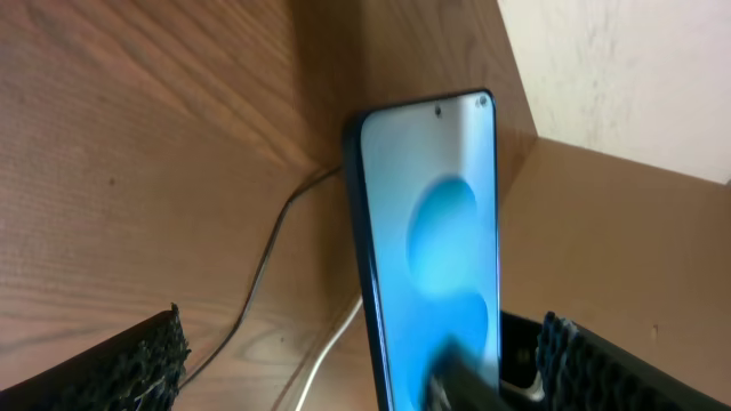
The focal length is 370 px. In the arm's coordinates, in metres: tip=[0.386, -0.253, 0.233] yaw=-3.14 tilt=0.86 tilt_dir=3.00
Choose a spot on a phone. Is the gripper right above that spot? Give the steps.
Phone: at (419, 161)
Where the gripper would land: (75, 121)
Error right in the picture ≈ 0.046 m
Error up in the picture ≈ 0.028 m (as if seen from straight overhead; perspective puts the point's pixel below the landing spot)
Picture right, in the arm's axes = (cos(yaw), sin(yaw)) = (cos(-3.14), sin(-3.14)) = (-1.000, -0.002)
Picture up, in the arm's axes = (-sin(yaw), cos(yaw)) = (0.002, -1.000)
Move = error right × picture right + error up × picture up = 0.046 × (-1.000, -0.002) + 0.028 × (0.002, -1.000) = (-0.046, -0.028) m
Target = tip + move = (0.386, -0.253) + (-0.046, -0.028) = (0.340, -0.281) m
Distance to move = √((-0.046)² + (-0.028)²) = 0.054 m
Lined up (within 0.02 m)? 0.054 ≥ 0.02, so no
